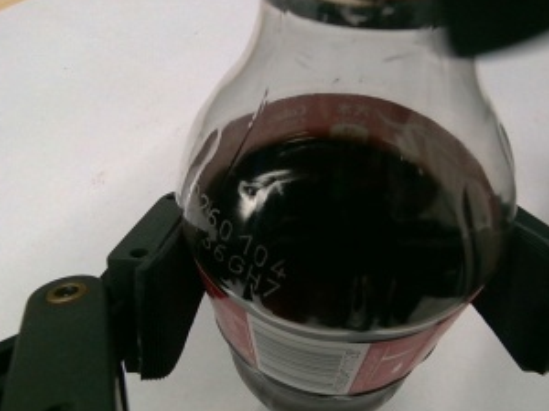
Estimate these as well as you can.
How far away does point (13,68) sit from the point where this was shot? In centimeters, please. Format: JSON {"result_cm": 31.3}
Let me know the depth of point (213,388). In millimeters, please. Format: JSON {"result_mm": 176}
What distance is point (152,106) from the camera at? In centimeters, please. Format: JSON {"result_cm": 28.7}
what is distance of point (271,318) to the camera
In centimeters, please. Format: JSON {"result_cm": 6.9}
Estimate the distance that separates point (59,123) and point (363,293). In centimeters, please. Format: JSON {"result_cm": 27.4}
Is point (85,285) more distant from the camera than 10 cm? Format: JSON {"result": false}
